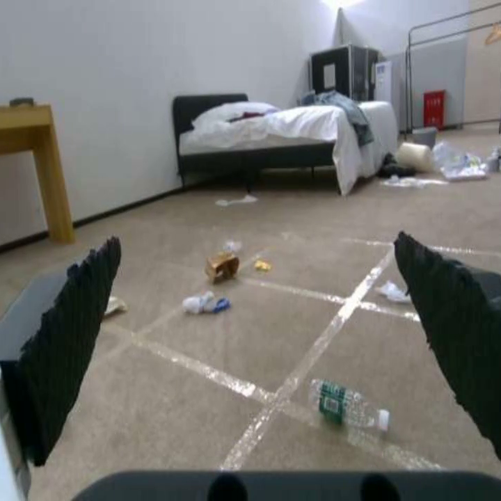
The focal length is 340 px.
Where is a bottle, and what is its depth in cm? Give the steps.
Pixel: (342, 406)
Endpoints: (309, 393), (388, 424)
Size in pixels = √((388 - 309)² + (424 - 393)²) = 85 px
Physical size ≈ 20.1 cm
Depth = focal length × physical size / size in pixels = 340 × 20.1 / 85 = 80.4 cm
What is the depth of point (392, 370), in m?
0.917
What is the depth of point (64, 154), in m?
2.981
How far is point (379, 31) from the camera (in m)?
6.667
